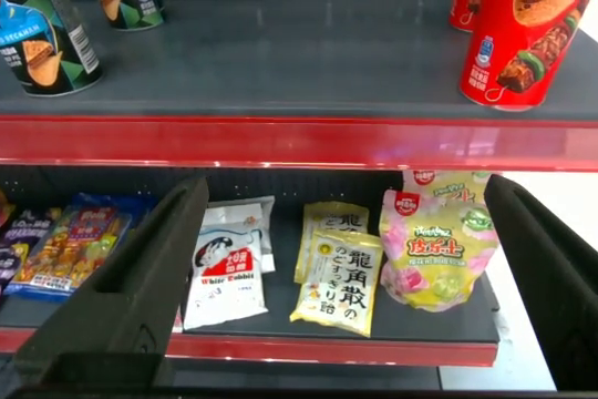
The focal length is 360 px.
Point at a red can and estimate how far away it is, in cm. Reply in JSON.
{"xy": [525, 29], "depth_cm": 23.4}
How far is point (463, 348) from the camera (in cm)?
59.8
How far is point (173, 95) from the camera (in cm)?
29.6
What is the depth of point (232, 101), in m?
0.287
